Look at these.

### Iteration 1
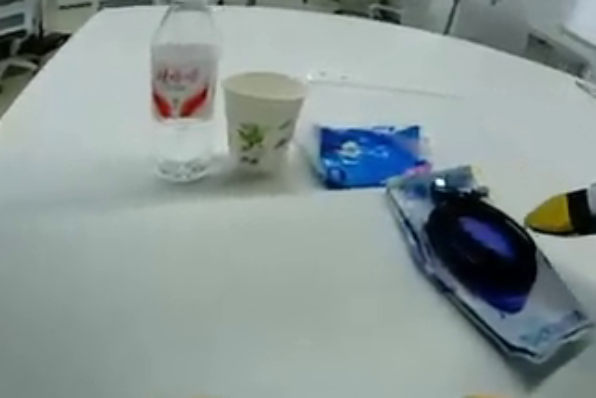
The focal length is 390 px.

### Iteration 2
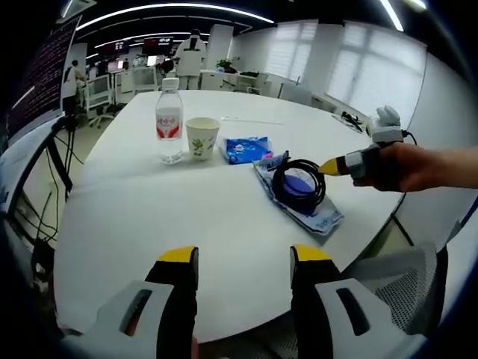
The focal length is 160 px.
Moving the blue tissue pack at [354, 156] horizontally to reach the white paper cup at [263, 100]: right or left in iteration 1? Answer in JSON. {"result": "left"}
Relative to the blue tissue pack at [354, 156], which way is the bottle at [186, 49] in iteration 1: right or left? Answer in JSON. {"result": "left"}
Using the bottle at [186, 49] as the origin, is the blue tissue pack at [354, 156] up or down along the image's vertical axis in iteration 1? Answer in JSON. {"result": "down"}
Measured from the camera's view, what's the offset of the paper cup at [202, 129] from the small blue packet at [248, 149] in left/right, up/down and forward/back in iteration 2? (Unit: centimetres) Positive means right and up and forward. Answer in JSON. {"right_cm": -9.2, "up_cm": 2.3, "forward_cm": -10.9}
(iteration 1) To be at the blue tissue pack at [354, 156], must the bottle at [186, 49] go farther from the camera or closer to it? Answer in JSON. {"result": "farther"}
